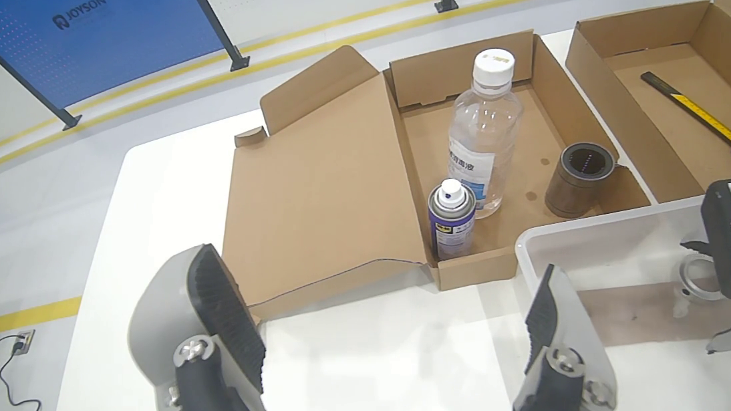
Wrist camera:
Taking its longest dimension, the black cylinder at (584, 165) measures about 3 inches.
The distance between the lens and the black cylinder at (584, 165) is 13 inches.
The black cylinder at (584, 165) measures 2 inches across.
